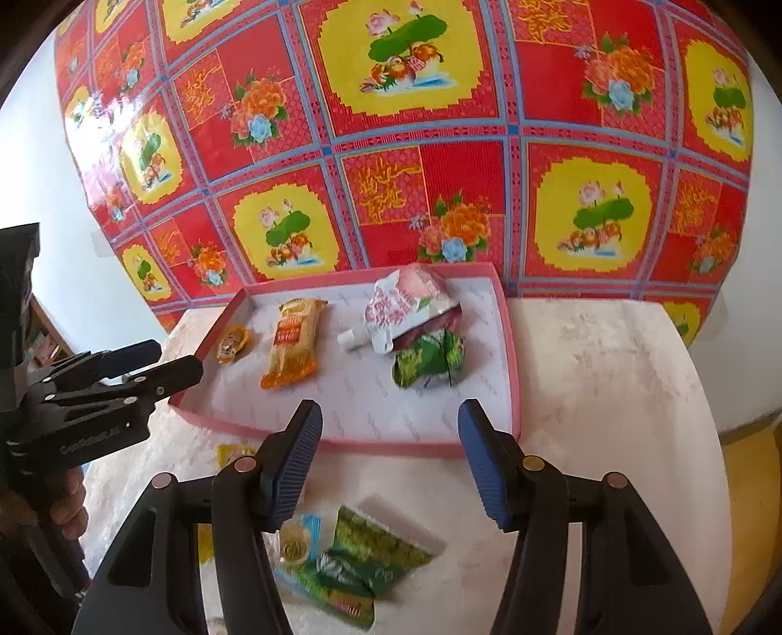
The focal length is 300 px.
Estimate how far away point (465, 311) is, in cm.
26.2
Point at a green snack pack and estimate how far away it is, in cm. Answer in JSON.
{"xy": [435, 355], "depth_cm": 18.8}
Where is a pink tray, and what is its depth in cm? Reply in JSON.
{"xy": [370, 415], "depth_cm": 20.7}
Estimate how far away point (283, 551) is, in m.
0.122
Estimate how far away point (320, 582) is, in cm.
9.9
